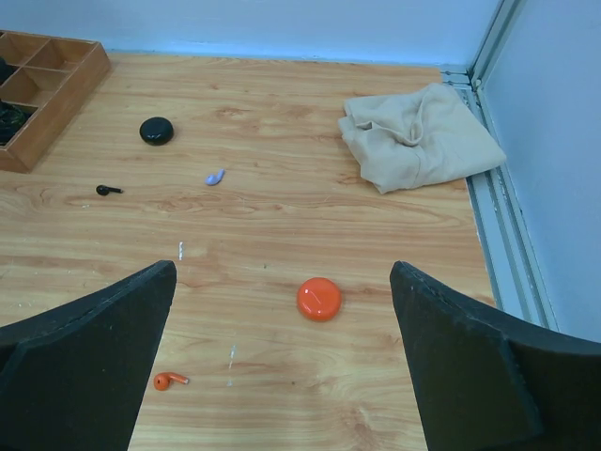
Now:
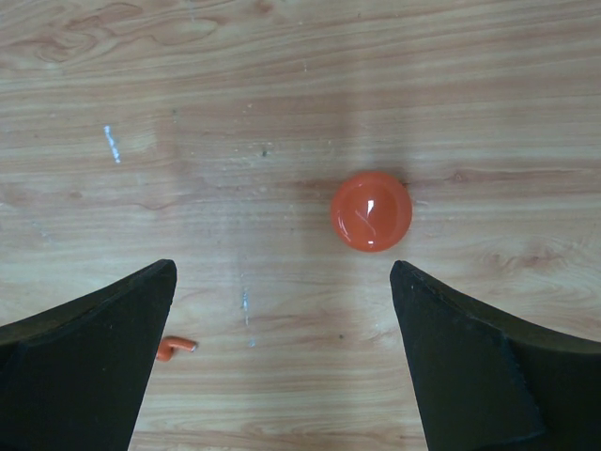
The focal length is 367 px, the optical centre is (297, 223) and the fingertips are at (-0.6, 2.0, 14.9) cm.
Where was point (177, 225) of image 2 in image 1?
[203, 297]
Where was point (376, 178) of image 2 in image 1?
[324, 281]
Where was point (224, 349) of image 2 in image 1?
[208, 386]
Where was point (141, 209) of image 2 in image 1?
[184, 286]
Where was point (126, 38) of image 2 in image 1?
[207, 207]
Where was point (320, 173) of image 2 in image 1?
[293, 280]
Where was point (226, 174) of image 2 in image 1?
[241, 274]
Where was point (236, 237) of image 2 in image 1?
[237, 309]
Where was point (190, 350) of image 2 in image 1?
[183, 383]
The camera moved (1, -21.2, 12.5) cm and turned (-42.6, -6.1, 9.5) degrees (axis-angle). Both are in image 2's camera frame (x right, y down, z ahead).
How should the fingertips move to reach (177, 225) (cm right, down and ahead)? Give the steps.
In image 1: (203, 297)
Lens distortion: small
With the camera's turn undone = (203, 297) rotated by (42.6, 6.1, -9.5) degrees = (226, 18)
Shift in y = 18 - 225 = -207 px
Pixels from centre = 18 - 223 = -205 px
Depth = (focal length * move down - pixels from centre * move ahead) / shift = (367 * (-21.2) - (-205) * 12.5) / (-207) = (-7780.4 - (-2562.5)) / (-207) = -5217.9 / (-207) = 25.2 cm
Right of the camera = (x - centre x) * depth / focal length = (177 - 297) * 25.2 / 367 = -8.2 cm
Down from the camera = (y - centre y) * depth / focal length = (225 - 223) * 25.2 / 367 = 0.1 cm
Offset = (right, down, depth) - fingertips = (-8.2, 0.1, 25.2) - (-0.6, 2.0, 14.9) = (-7.6, -1.9, 10.3) cm
Would closing now pinch that exact spot? no
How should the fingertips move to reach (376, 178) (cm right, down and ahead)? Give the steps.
In image 1: (324, 281)
Lens distortion: small
With the camera's turn undone = (324, 281) rotated by (42.6, 6.1, -9.5) degrees = (359, -33)
Shift in y = -33 - 178 = -211 px
Pixels from centre = -33 - 223 = -256 px
Depth = (focal length * move down - pixels from centre * move ahead) / shift = (367 * (-21.2) - (-256) * 12.5) / (-211) = (-7780.4 - (-3200)) / (-211) = -4580.4 / (-211) = 21.7 cm
Right of the camera = (x - centre x) * depth / focal length = (376 - 297) * 21.7 / 367 = 4.7 cm
Down from the camera = (y - centre y) * depth / focal length = (178 - 223) * 21.7 / 367 = -2.7 cm
Offset = (right, down, depth) - fingertips = (4.7, -2.7, 21.7) - (-0.6, 2.0, 14.9) = (5.3, -4.7, 6.8) cm
Would closing now pinch that exact spot? no
